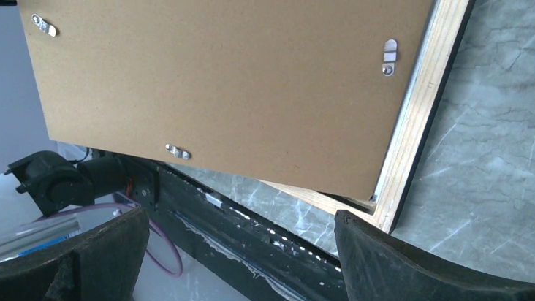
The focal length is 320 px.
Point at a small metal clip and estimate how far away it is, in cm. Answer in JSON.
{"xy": [389, 56], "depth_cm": 21.3}
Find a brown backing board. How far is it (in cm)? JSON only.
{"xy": [241, 80], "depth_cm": 24.2}
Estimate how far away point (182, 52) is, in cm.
24.2
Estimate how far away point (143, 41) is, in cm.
24.4
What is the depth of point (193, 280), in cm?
49.5
